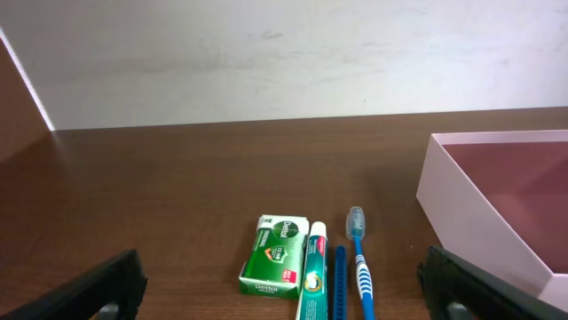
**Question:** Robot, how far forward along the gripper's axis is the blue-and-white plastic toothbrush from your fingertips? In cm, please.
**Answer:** 19.3 centimetres

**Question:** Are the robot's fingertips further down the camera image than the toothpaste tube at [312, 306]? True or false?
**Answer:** false

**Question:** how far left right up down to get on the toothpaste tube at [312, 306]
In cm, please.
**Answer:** right: 2.5 centimetres, then down: 14.9 centimetres

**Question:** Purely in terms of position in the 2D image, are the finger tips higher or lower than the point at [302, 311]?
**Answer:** higher

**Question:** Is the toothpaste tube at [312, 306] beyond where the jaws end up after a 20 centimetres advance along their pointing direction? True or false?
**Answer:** false

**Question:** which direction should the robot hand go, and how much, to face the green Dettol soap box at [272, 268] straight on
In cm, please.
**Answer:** left: 1.0 centimetres, then down: 13.4 centimetres

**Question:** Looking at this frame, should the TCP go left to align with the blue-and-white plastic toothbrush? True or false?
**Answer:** false

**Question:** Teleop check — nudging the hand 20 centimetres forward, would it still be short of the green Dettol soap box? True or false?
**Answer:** false

